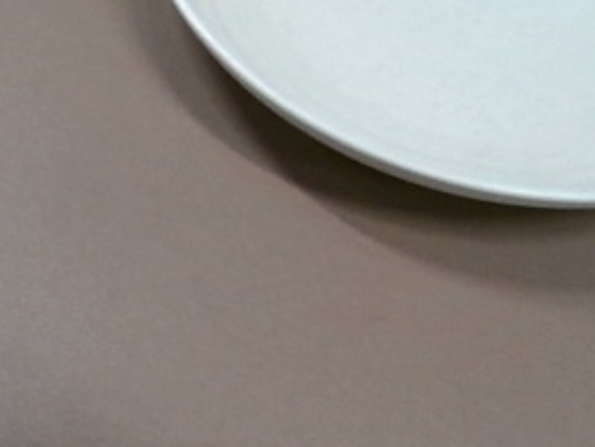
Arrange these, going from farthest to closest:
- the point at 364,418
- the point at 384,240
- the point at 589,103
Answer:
the point at 589,103
the point at 384,240
the point at 364,418

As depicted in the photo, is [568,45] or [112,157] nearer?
[112,157]

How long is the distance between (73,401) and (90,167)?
0.199ft

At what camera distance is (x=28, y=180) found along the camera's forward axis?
0.675ft

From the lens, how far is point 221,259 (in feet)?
0.66

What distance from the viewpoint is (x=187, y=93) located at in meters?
0.22

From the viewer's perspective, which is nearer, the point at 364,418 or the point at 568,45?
the point at 364,418

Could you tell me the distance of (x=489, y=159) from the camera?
21.6 cm

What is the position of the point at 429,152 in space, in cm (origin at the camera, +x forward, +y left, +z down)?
(21.4, -3.3, -1.8)

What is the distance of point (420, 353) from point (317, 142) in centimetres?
6.1

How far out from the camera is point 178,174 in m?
0.21

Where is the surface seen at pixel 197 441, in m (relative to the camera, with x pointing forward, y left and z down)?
(0.180, 0.022, 0.047)

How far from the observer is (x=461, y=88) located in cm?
22.6

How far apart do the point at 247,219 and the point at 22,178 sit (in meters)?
0.06

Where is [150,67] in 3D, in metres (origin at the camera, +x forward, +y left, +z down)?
(0.226, 0.041, -0.043)

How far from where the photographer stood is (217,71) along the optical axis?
22.7 cm

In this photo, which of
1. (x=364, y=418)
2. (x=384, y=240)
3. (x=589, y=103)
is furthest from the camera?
(x=589, y=103)

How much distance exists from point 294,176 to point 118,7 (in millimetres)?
75

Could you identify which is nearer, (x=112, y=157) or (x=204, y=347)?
(x=204, y=347)

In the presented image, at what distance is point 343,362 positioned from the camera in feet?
0.63

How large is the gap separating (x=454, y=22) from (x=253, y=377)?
11.7 cm

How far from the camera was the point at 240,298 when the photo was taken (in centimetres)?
19.6

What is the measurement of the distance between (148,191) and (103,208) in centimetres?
1.2
